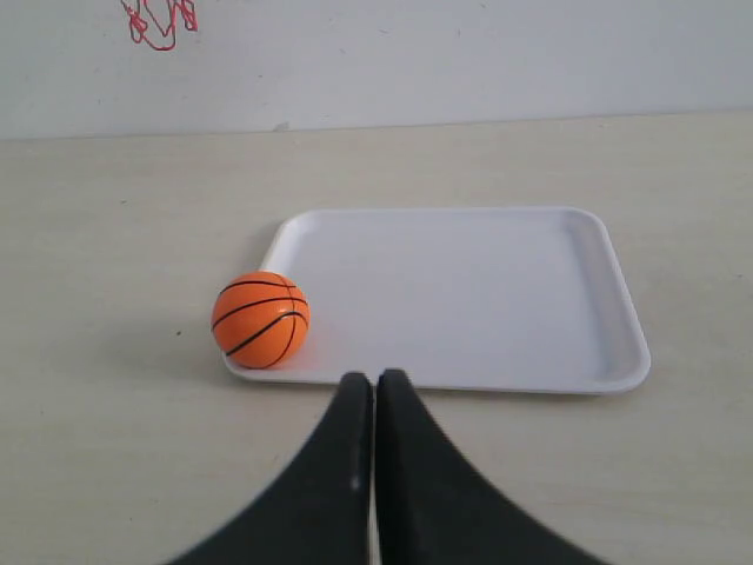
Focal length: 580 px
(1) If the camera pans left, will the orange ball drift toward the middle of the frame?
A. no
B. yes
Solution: B. yes
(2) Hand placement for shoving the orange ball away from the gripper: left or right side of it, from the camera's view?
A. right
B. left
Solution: A. right
